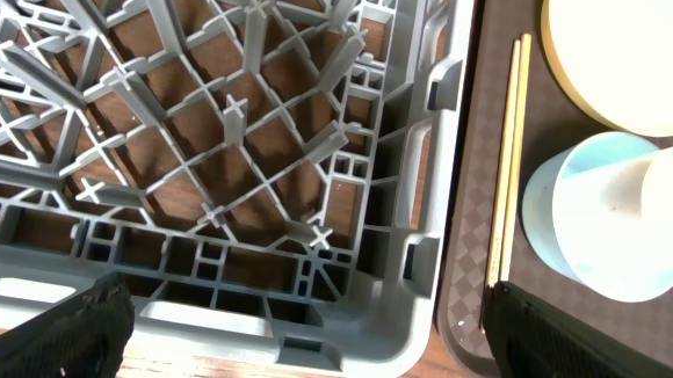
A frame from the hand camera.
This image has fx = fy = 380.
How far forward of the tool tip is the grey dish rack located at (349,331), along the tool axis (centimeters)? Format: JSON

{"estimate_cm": 7.3}

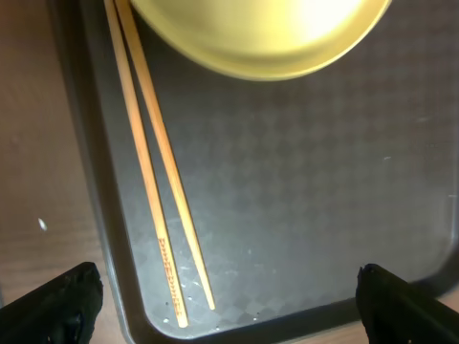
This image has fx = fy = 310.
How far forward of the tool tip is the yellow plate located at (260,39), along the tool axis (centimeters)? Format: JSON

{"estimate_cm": 15.4}

